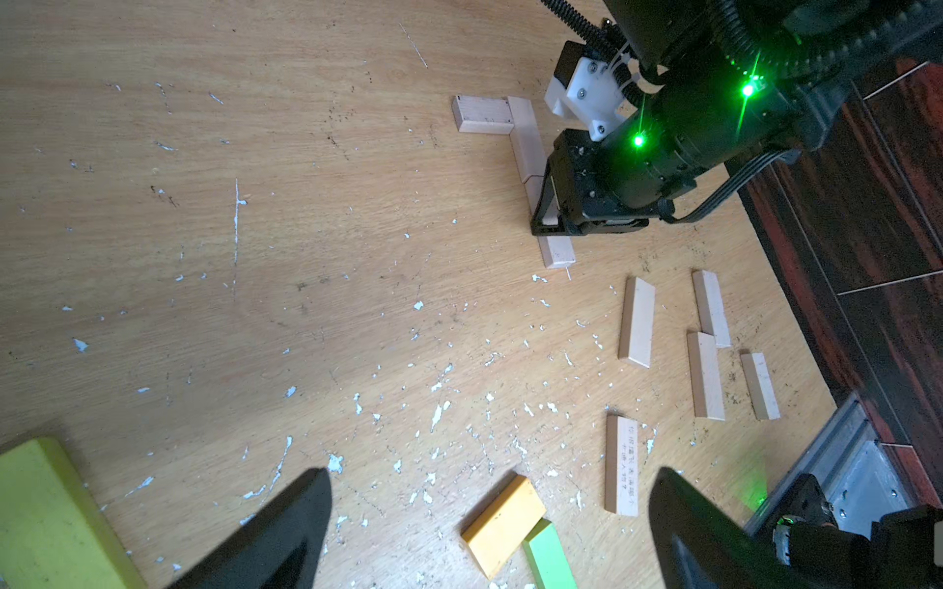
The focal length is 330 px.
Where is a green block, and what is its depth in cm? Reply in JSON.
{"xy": [541, 543], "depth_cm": 24.7}
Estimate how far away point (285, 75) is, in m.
0.27
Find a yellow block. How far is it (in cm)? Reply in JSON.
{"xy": [502, 526], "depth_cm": 23.6}
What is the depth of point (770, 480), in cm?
38.9
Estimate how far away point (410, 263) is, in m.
0.27
